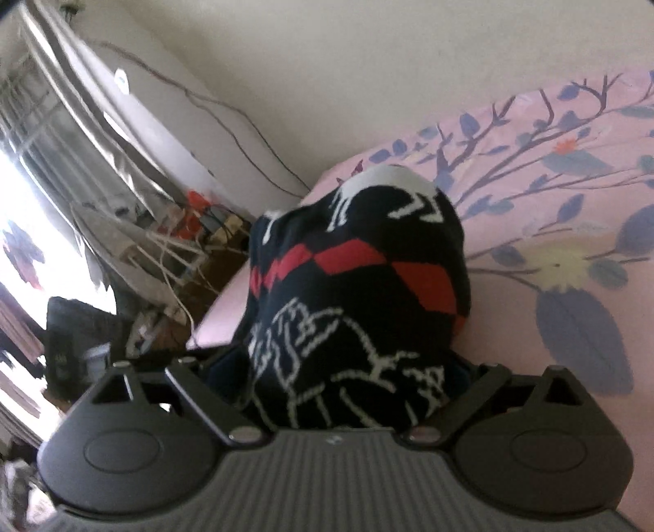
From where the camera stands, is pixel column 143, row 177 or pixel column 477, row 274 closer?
Pixel column 477, row 274.
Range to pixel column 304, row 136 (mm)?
Approximately 566 mm.
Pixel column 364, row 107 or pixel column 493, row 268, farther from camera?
Pixel column 364, row 107.
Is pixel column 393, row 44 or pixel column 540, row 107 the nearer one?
Pixel column 540, row 107.
